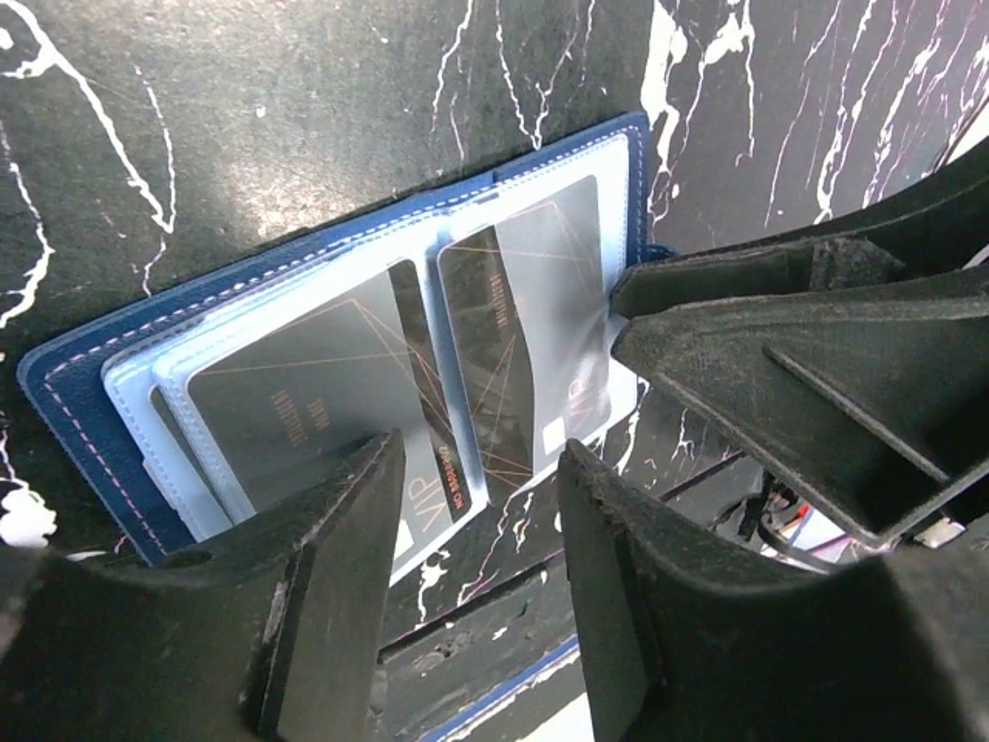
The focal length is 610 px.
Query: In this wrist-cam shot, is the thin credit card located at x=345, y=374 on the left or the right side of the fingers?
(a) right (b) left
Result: b
